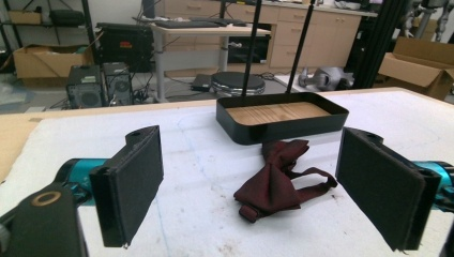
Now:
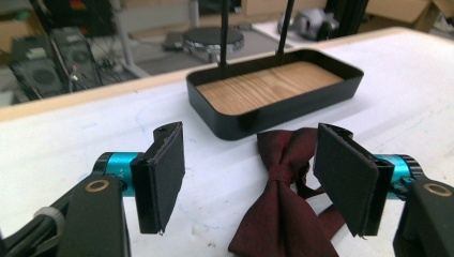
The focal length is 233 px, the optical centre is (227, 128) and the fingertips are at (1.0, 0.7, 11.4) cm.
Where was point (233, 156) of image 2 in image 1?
[244, 154]
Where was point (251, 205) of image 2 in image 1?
[251, 177]
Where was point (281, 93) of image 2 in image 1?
[284, 120]
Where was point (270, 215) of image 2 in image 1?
[262, 180]
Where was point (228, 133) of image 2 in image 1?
[242, 139]
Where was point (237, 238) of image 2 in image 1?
[239, 191]
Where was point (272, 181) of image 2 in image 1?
[267, 164]
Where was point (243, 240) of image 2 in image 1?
[243, 191]
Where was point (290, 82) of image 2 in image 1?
[293, 114]
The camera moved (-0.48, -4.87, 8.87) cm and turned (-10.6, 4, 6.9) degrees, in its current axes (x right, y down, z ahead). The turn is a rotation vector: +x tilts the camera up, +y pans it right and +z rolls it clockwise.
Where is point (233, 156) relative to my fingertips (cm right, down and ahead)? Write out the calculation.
Match in image 1: (244, 154)
Lens distortion: small
Corrected for the turn = (244, 154) rotated by (10.6, -4, -6.9) degrees = (228, 110)
Shift in y = 110 - 156 = -46 px
Pixels from centre = 110 - 128 = -18 px
Depth = (focal length * move down - pixels from centre * move ahead) / shift = (233 * (-4.87) - (-18) * 8.87) / (-46) = (-1134.71 - (-159.66)) / (-46) = -975.05 / (-46) = 21.2 cm
Right of the camera = (x - centre x) * depth / focal length = (233 - 227) * 21.2 / 233 = 0.5 cm
Down from the camera = (y - centre y) * depth / focal length = (156 - 128) * 21.2 / 233 = 2.5 cm
From the fingertips = (right, down, depth) - fingertips = (0.5, 2.5, 21.2) - (1.0, 0.7, 11.4) = (-0.5, 1.8, 9.8) cm
Between the fingers? no
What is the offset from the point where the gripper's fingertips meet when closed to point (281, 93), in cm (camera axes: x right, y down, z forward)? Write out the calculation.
Match in image 1: (284, 120)
Lens distortion: small
Corrected for the turn = (284, 120) rotated by (10.6, -4, -6.9) degrees = (264, 71)
Shift in y = 71 - 93 = -22 px
Pixels from centre = 71 - 128 = -57 px
Depth = (focal length * move down - pixels from centre * move ahead) / shift = (233 * (-4.87) - (-57) * 8.87) / (-22) = (-1134.71 - (-505.59)) / (-22) = -629.12 / (-22) = 28.6 cm
Right of the camera = (x - centre x) * depth / focal length = (281 - 227) * 28.6 / 233 = 6.6 cm
Down from the camera = (y - centre y) * depth / focal length = (93 - 128) * 28.6 / 233 = -4.3 cm
From the fingertips = (right, down, depth) - fingertips = (6.6, -4.3, 28.6) - (1.0, 0.7, 11.4) = (5.6, -5.0, 17.2) cm
Between the fingers? no
